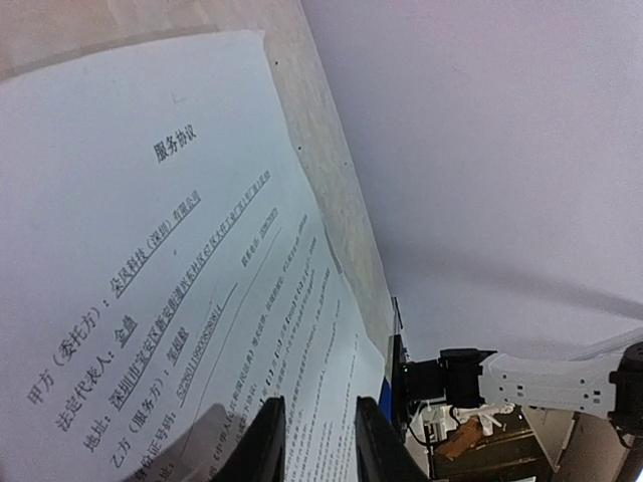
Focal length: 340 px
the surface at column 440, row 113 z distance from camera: 54.3 cm.
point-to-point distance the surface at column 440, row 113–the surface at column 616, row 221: 43.2 cm.
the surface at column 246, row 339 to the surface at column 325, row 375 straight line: 9.7 cm.
